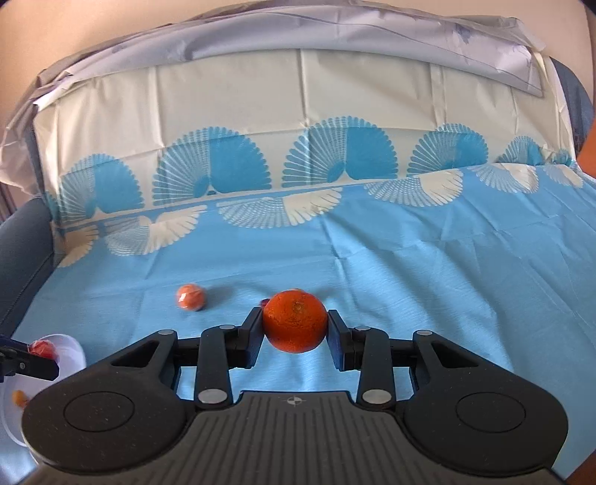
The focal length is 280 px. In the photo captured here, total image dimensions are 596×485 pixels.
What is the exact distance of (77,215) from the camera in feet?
1.748

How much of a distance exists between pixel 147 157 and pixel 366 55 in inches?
20.80

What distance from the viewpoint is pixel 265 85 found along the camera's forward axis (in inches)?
19.75

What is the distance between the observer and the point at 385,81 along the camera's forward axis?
51.3 centimetres

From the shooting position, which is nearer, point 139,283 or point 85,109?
point 139,283

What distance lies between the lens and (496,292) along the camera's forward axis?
299mm

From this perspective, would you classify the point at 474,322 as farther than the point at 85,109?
No

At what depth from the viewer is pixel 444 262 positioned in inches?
14.16

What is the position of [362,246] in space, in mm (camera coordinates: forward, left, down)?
(412, -100, -6)

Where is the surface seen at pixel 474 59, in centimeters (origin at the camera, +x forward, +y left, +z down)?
(47.1, -45.1, -48.1)

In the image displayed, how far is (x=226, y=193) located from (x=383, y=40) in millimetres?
490

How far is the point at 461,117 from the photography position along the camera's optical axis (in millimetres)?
547

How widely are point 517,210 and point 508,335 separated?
1.126 feet

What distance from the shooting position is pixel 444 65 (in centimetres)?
49.0

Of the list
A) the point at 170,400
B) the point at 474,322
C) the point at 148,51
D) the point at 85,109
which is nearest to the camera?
the point at 170,400

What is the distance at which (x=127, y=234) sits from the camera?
542 millimetres

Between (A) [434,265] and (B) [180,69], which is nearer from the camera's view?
(A) [434,265]

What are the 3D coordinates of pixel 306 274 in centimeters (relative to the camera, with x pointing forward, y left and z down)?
(38.7, -1.4, 3.3)

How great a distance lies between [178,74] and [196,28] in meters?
0.110

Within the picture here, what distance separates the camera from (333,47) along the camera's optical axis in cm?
46.6

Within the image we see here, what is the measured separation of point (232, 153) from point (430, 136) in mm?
455

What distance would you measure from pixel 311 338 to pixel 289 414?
6.8 cm

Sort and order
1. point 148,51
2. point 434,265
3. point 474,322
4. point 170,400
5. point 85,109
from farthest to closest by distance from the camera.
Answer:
1. point 85,109
2. point 148,51
3. point 434,265
4. point 474,322
5. point 170,400
